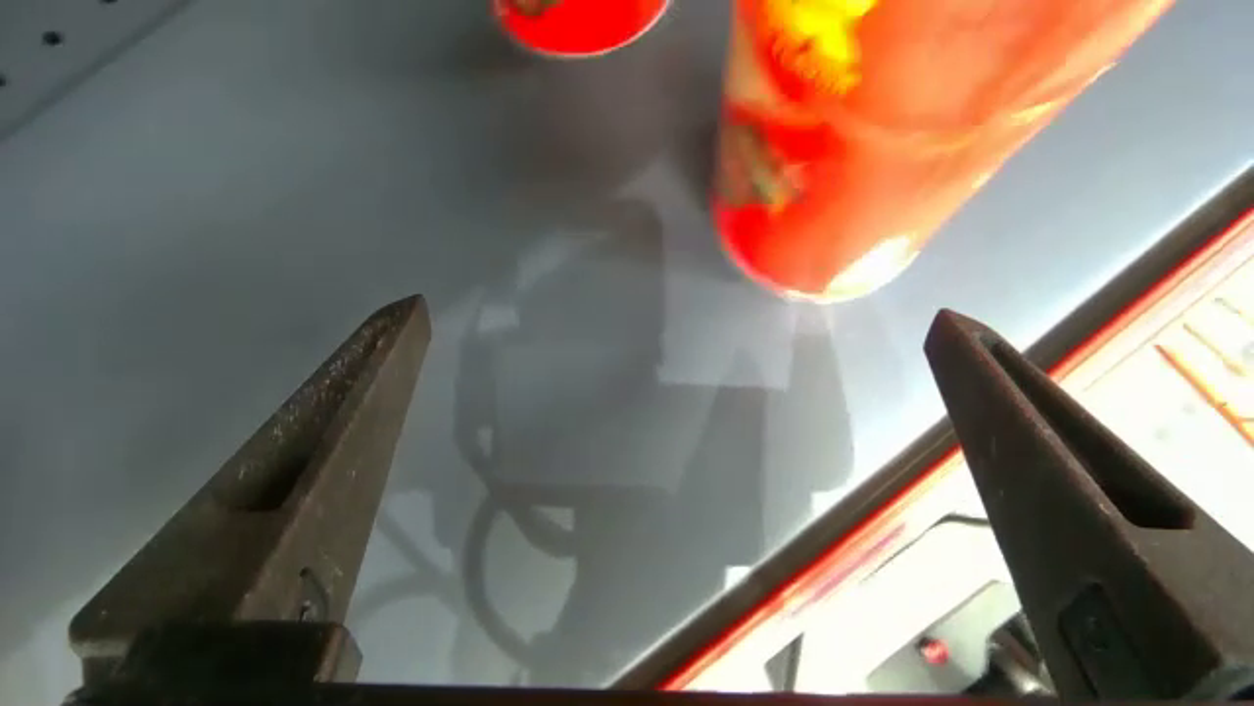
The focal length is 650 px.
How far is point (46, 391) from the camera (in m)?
0.222
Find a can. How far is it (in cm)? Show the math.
Location: (559, 28)
Opposite edges: (504, 29), (649, 29)
Size in the image = 649 - 504 = 145 px
Actual size ≈ 5.0 cm
Distance = focal length × actual size / size in the image = 650 × 5.0 / 145 = 22.4 cm
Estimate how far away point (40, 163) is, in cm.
23.9
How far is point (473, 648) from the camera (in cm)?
19.3
